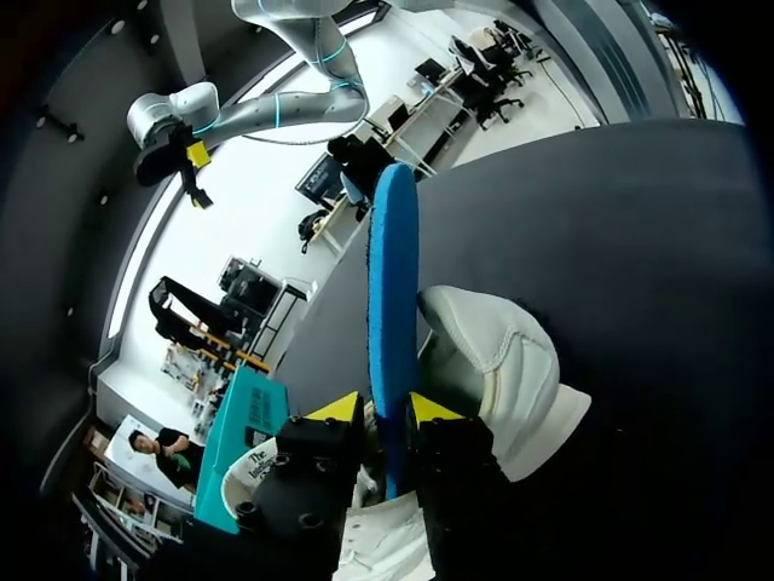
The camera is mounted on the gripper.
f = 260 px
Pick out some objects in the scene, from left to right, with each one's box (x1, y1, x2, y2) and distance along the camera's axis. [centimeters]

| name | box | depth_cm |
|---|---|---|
| black computer monitor | [296, 154, 343, 203] | 272.1 |
| white desk | [310, 195, 350, 257] | 238.6 |
| white desk | [354, 69, 464, 174] | 317.1 |
| black computer monitor | [388, 104, 410, 132] | 254.1 |
| black office chair | [451, 75, 525, 131] | 220.9 |

